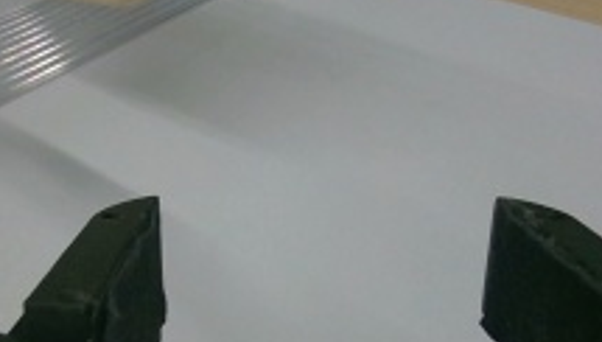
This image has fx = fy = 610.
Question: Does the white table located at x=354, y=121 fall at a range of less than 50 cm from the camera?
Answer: yes

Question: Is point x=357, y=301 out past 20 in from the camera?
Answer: no

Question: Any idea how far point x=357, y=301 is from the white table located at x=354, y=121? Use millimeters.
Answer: about 113 mm

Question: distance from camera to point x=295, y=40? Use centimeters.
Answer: about 38 cm

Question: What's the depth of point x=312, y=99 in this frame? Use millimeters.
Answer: about 329 mm

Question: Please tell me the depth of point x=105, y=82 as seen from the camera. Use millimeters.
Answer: about 344 mm

